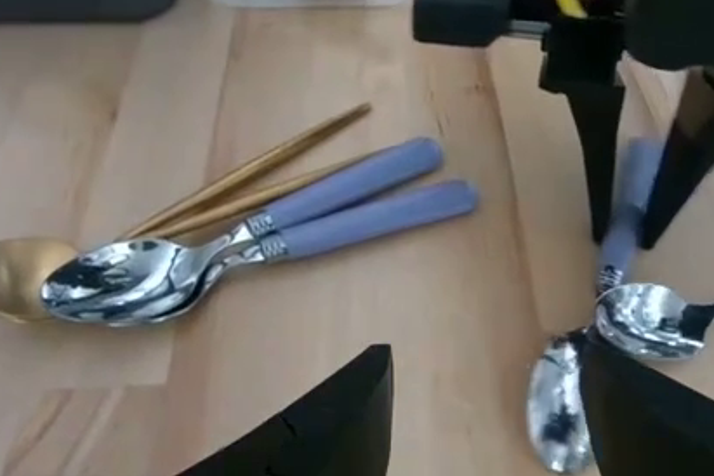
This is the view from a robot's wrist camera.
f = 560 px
Camera view: the lavender-handled silver spoon at <648, 323> left or right of the gripper?
A. right B. left
Answer:
A. right
Which direction, left or right, aligns the end effector with the lavender handle at <440, 202>?
A. left B. right
Answer:
A. left
The distance from the gripper fingertips to the gold spoon at <4, 271> is what?
A. 453 mm B. 192 mm C. 295 mm
Answer:
B. 192 mm
Robot, how far forward along the gripper's pointing direction is the lavender handle at <440, 202> from your fingertips?
A. 141 mm B. 848 mm C. 466 mm D. 256 mm
Answer:
A. 141 mm
How far forward of the tool tip is the lavender-handled silver spoon at <648, 323>, along the tool axis?
A. 57 mm B. 152 mm C. 93 mm D. 35 mm
Answer:
C. 93 mm
